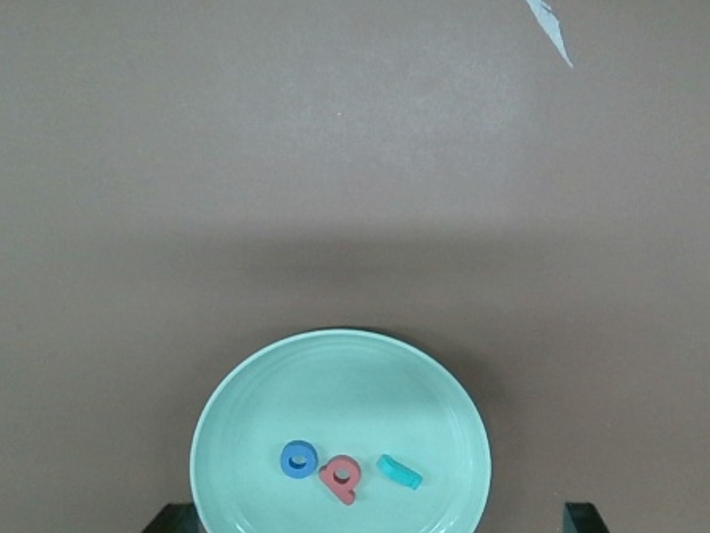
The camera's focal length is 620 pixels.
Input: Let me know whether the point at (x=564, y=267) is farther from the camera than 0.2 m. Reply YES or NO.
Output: YES
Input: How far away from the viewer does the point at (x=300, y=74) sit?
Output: ~0.394 m
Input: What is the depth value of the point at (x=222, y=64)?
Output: ~0.396 m
